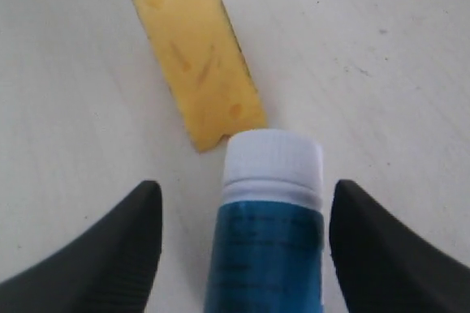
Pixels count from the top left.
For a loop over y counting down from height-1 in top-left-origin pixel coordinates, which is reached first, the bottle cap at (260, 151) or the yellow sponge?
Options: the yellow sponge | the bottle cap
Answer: the bottle cap
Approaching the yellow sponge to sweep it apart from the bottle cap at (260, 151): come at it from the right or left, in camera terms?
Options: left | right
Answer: right
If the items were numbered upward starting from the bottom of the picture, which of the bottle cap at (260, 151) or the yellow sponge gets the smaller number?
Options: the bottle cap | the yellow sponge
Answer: the bottle cap
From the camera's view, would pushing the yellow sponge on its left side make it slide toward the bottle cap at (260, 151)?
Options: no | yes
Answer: yes
